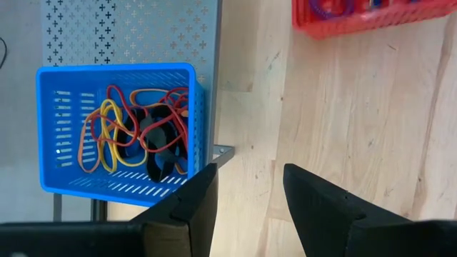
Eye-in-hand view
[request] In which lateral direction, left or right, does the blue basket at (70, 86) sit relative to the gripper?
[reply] left
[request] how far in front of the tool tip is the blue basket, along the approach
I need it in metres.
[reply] 0.127
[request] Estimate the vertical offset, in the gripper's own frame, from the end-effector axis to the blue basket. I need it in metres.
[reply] up 0.020
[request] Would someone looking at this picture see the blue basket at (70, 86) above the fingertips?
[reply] yes
